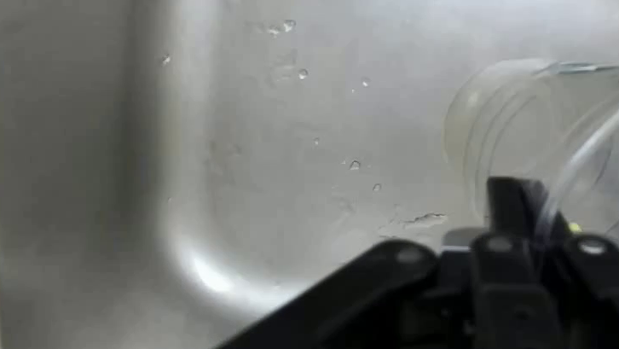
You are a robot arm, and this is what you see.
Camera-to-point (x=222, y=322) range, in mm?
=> 416mm
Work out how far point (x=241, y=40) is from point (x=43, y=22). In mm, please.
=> 136mm
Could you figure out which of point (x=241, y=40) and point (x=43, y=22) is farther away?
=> point (x=241, y=40)
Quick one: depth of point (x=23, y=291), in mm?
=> 273mm
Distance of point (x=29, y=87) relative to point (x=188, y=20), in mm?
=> 128mm
